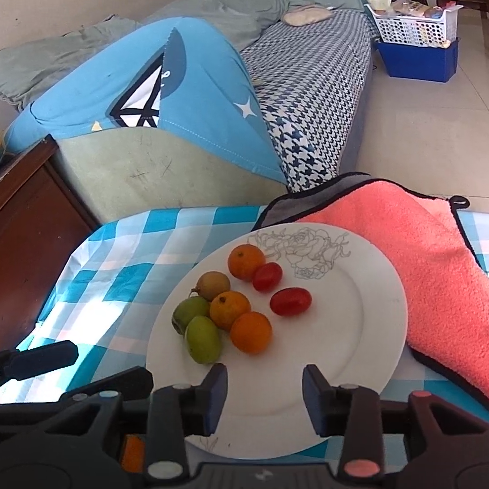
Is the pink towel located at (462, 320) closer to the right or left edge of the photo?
right

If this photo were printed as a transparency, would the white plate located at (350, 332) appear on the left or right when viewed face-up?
right

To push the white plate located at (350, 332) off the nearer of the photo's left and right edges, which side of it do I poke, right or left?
left

